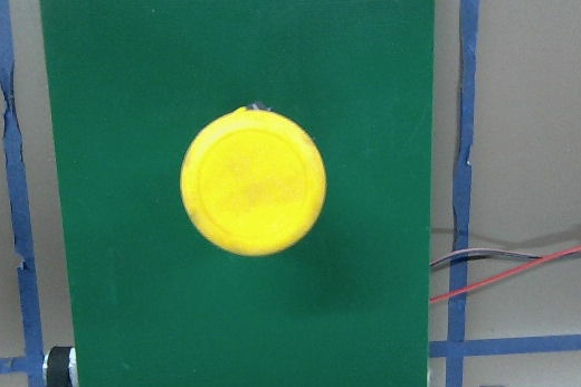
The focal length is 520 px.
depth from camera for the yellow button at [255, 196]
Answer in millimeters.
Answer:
159mm
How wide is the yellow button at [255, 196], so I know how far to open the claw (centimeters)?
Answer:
5cm
